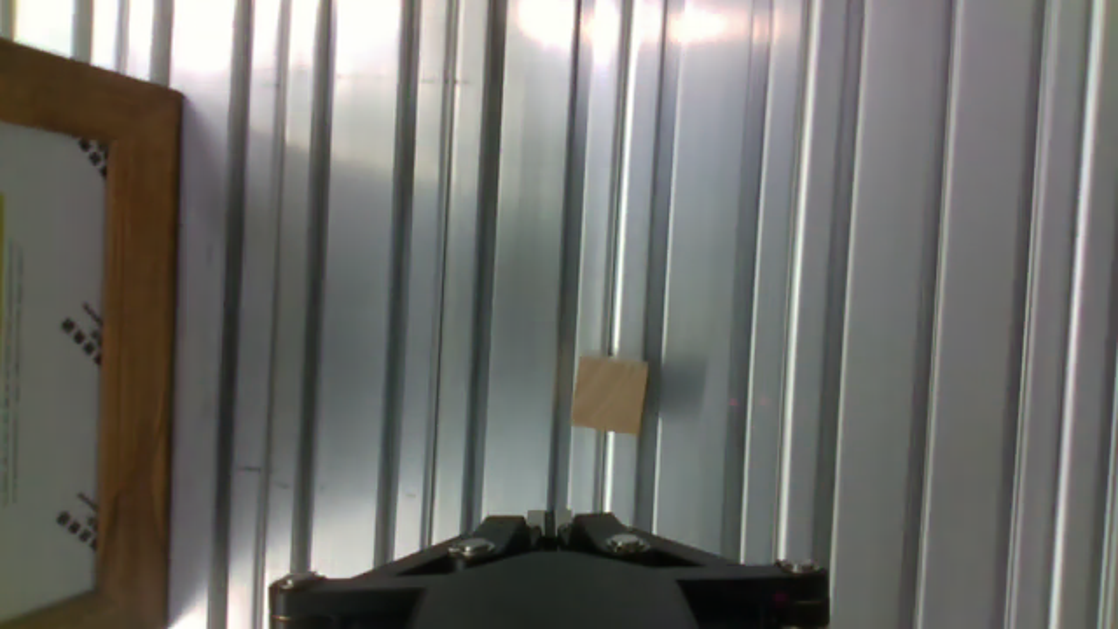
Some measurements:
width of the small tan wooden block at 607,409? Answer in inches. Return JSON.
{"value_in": 1.1}
